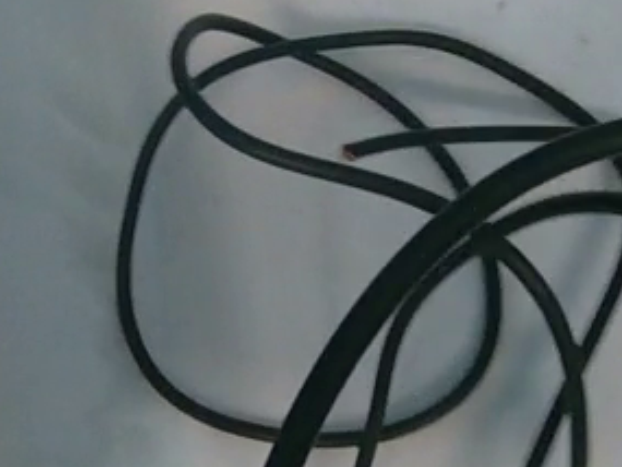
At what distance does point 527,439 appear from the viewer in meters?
0.16

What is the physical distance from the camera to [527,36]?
7.24 inches

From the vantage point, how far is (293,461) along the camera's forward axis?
7.3 cm

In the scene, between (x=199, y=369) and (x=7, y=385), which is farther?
(x=199, y=369)

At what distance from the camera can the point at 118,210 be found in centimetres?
17.3

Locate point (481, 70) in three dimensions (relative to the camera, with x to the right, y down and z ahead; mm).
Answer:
(35, -34, 183)

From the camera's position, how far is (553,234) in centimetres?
17.3

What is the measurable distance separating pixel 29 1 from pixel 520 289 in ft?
0.36

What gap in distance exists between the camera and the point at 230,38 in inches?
7.56

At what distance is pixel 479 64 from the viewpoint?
184 mm

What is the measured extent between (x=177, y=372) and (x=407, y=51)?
84 millimetres

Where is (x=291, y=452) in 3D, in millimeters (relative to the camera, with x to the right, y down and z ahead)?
(-2, 19, 73)

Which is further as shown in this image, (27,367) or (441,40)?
(441,40)

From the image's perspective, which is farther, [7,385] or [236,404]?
[236,404]

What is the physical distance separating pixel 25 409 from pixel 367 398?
0.07 meters

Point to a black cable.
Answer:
[289,435]

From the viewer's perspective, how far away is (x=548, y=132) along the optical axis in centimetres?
17.7

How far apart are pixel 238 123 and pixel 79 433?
0.259ft
